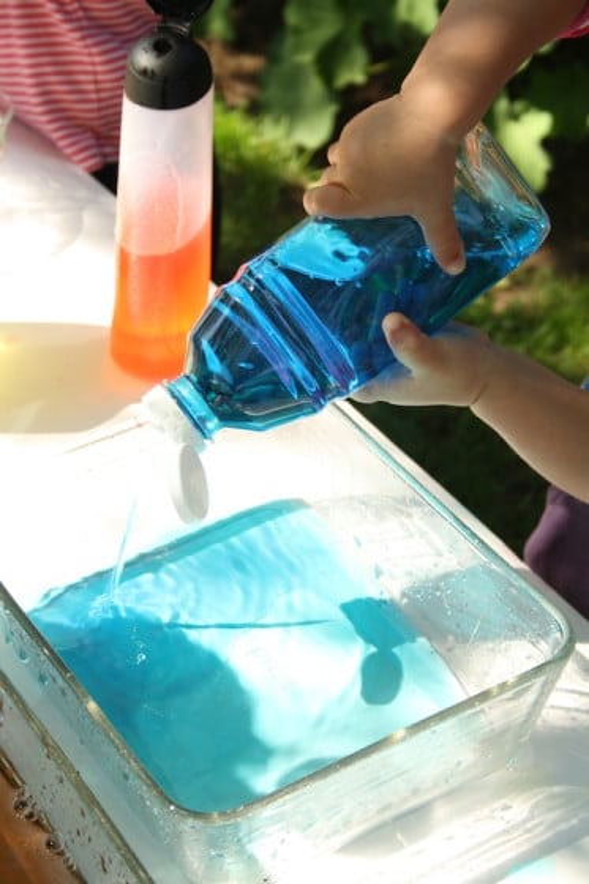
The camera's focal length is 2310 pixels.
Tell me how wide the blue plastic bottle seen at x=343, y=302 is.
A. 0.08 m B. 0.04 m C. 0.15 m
A.

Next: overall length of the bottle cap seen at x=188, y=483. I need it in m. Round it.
0.04 m

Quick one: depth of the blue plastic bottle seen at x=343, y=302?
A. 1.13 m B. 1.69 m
A.

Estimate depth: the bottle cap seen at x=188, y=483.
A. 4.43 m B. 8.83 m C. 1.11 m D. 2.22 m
C.

